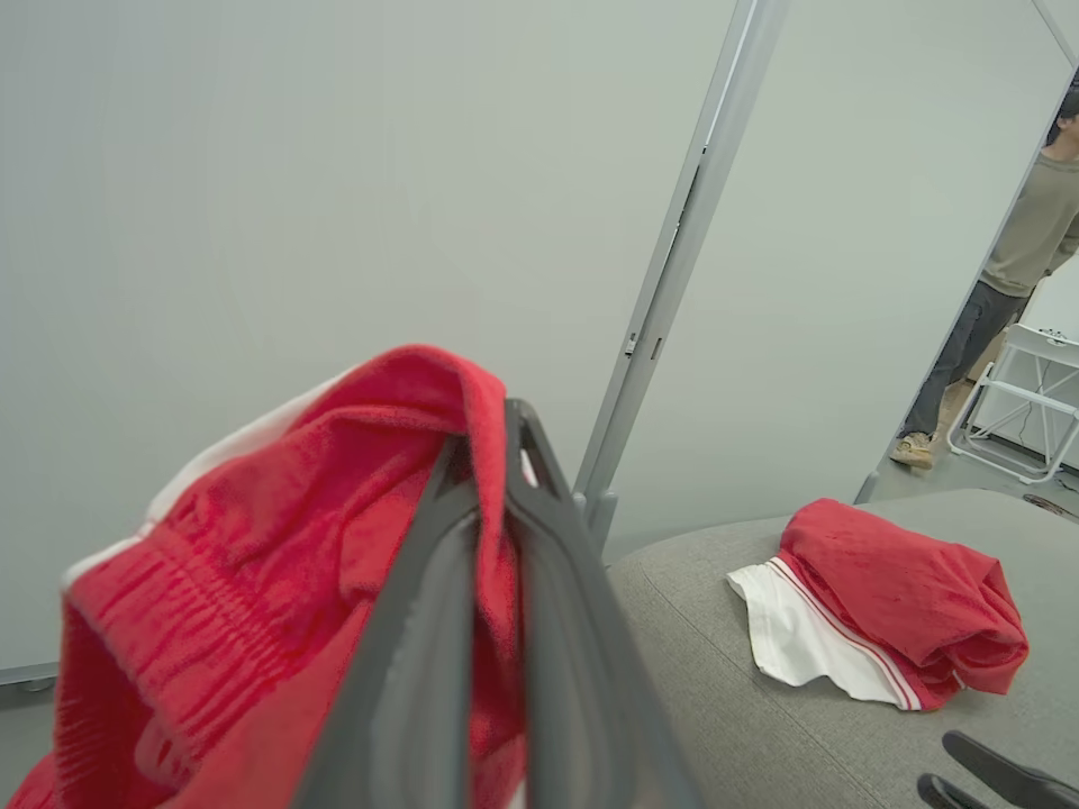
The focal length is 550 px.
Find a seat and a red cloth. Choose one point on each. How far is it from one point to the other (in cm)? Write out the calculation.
Seat: pixel (1035, 346), depth ≈ 270.1 cm
Red cloth: pixel (910, 588), depth ≈ 42.0 cm
Difference in the image plane ≈ 252.3 cm
Depth difference = 270.1 − 42.0 = 228.1 cm
Distance = √(difference in the image plane² + depth difference²) = √(252.3² + 228.1²) = 340.1 cm
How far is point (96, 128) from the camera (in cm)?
39.5
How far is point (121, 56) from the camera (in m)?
0.384
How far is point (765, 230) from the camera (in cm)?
81.8
